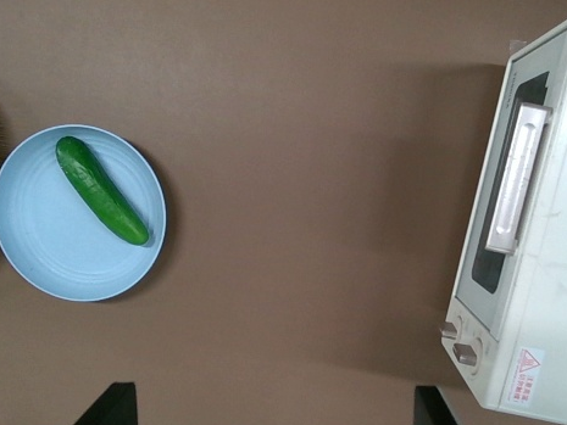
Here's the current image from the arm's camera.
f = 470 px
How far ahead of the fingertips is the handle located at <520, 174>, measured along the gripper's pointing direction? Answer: Approx. 27.3 centimeters.
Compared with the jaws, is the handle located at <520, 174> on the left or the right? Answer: Hmm, right.
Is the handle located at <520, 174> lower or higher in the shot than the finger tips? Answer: The handle located at <520, 174> is higher in the shot.
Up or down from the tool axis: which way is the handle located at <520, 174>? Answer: Shift up.
